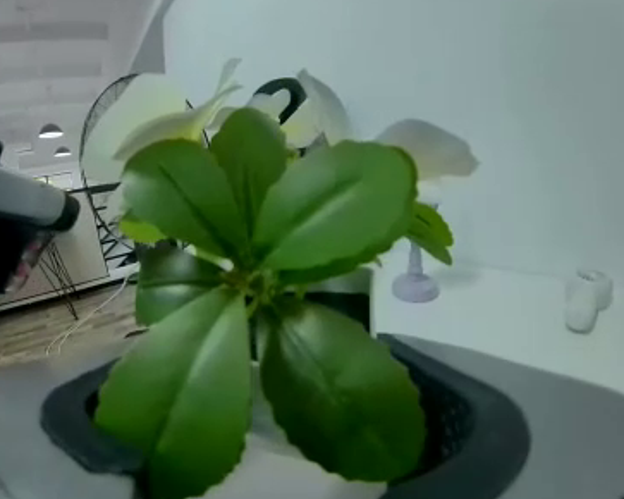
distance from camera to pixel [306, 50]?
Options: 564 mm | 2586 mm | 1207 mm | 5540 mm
564 mm
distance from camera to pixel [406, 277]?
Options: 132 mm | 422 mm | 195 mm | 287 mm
422 mm
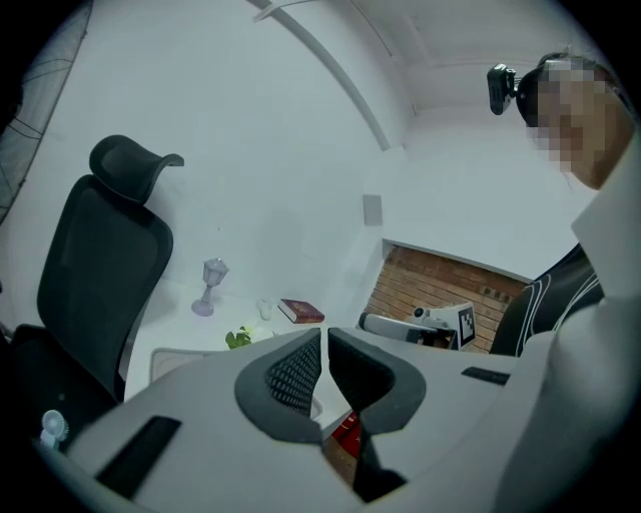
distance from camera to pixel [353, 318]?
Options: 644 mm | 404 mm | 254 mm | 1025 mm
1025 mm
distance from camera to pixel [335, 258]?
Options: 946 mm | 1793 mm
946 mm
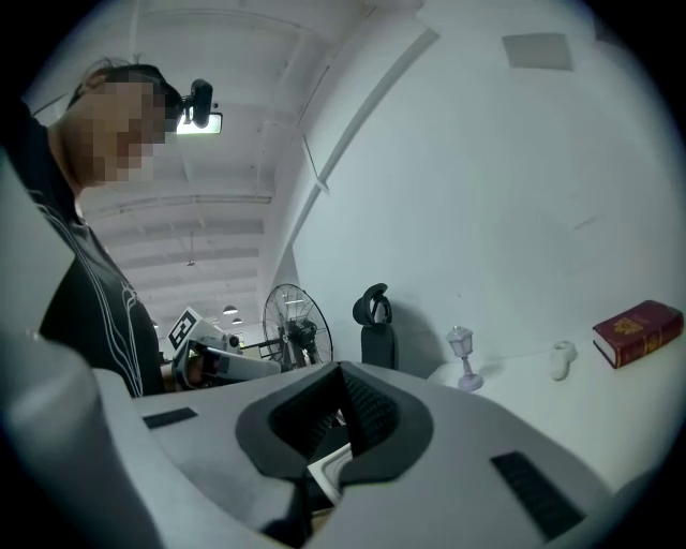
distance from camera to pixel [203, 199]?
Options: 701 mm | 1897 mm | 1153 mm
1897 mm
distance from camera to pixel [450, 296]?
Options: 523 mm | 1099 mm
523 mm
